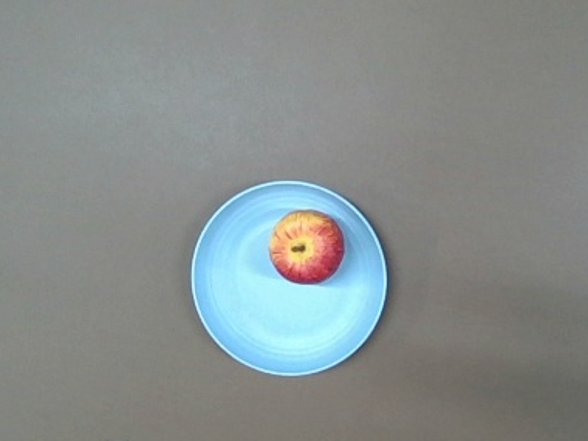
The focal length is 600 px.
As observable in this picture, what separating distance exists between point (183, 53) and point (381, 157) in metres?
0.229

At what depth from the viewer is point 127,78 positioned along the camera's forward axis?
646 mm

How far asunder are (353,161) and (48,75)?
0.331 metres

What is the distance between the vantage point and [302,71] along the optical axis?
0.621 m

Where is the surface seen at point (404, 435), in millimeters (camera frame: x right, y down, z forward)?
(118, 230, 622)

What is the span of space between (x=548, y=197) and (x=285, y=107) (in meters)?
0.284

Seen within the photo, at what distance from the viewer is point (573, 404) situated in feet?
1.954

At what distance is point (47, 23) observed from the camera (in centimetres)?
65.6

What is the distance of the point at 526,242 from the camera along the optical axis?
0.596m

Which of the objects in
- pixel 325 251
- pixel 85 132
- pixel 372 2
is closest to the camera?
pixel 325 251

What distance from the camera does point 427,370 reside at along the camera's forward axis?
0.616 meters

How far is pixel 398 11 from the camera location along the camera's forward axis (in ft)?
1.985

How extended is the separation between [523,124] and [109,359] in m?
0.504

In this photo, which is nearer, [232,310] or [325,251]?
[325,251]

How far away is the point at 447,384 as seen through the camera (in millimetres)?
613

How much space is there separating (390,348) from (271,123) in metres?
0.266

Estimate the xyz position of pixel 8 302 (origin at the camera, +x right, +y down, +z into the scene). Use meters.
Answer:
(-0.310, 0.090, 0.677)

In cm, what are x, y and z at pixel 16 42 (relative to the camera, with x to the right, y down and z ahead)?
(-28.8, -18.4, 66.1)

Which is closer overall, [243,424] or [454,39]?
[454,39]

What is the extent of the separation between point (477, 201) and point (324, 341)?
21.3 centimetres

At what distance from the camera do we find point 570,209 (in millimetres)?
589

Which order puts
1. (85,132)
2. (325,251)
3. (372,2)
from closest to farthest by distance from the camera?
(325,251) → (372,2) → (85,132)

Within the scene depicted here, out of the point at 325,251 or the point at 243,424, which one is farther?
the point at 243,424
